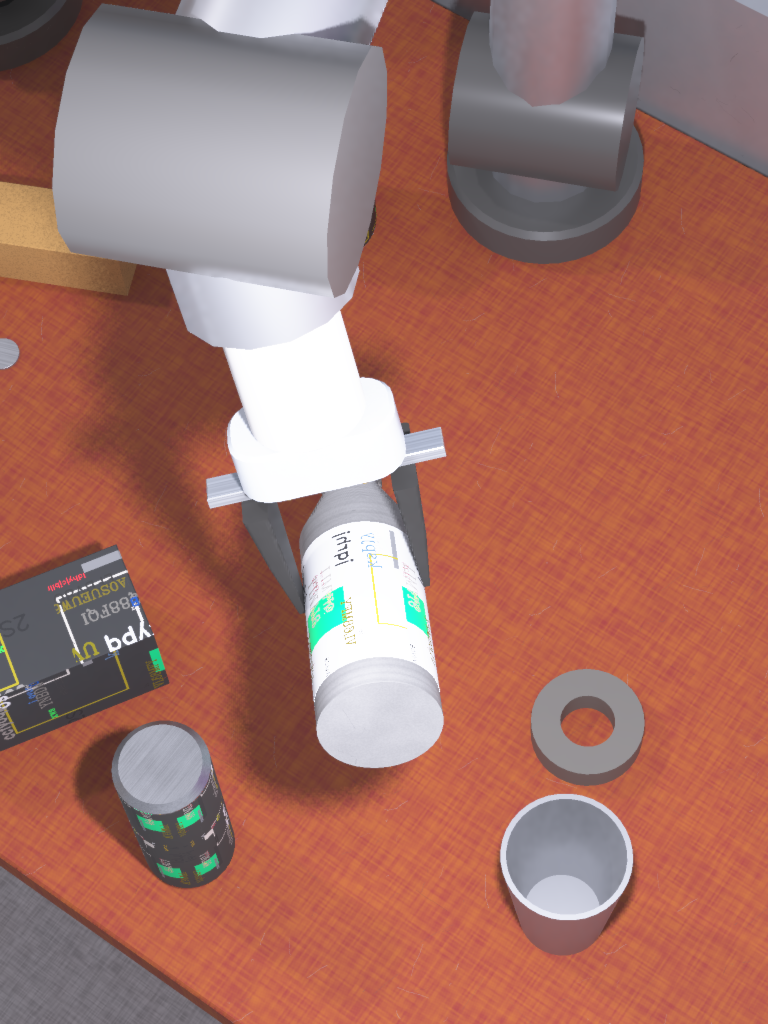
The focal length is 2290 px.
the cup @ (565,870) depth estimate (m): 1.3
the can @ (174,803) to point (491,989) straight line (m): 0.2
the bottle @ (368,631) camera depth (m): 1.0
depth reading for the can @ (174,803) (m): 1.2
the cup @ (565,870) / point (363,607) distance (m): 0.4
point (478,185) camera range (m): 1.5
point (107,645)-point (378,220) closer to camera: point (107,645)
